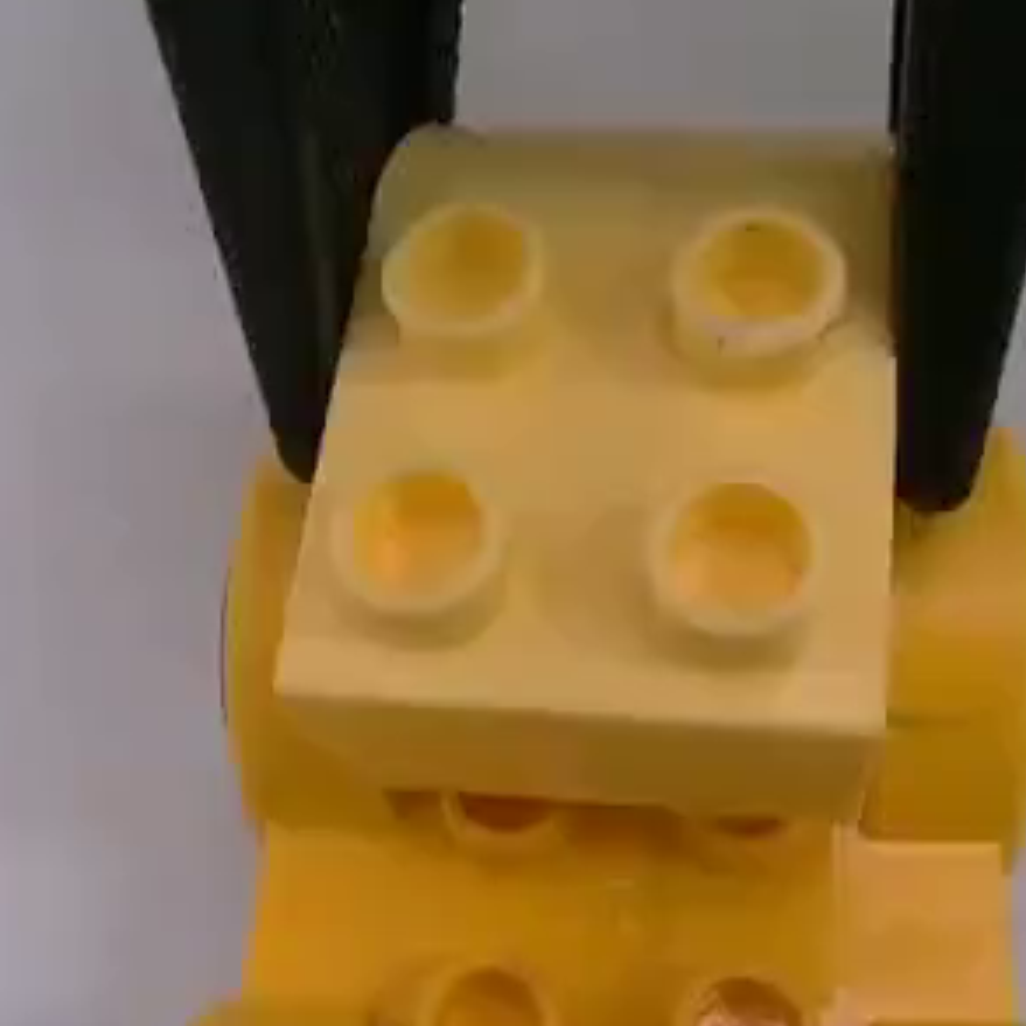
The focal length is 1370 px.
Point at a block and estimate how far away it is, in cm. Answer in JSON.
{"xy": [590, 576], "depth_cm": 7.6}
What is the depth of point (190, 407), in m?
0.14
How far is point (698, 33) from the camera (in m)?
0.17
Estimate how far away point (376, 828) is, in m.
0.09
